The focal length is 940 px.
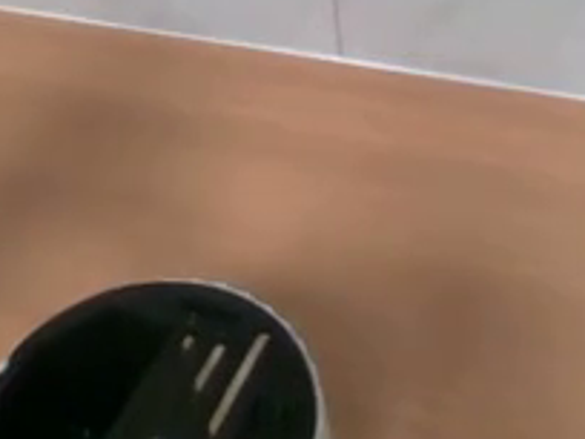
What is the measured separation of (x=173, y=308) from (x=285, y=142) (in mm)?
413

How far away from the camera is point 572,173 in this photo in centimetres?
74.5

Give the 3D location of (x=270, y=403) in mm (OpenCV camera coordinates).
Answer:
(-10, 75, 386)

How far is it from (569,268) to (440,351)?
118mm

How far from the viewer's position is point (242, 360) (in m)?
0.403

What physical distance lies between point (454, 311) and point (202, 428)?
321 millimetres

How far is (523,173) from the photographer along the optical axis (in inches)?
29.59

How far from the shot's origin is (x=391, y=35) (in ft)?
2.713

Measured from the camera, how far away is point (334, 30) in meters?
0.850

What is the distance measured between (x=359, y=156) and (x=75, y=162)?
0.255 metres

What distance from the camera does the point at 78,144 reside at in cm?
85.6

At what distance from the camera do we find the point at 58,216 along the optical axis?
791 millimetres

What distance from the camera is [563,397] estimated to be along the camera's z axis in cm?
60.8

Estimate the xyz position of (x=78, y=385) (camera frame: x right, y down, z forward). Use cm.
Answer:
(-9.5, 7.3, 41.2)

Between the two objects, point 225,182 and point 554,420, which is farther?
point 225,182

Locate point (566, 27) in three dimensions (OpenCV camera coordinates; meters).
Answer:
(0.216, -0.153, 0.753)

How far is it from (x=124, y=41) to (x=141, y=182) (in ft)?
0.673

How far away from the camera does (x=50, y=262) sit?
75.3 cm

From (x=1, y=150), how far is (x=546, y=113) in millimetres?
482
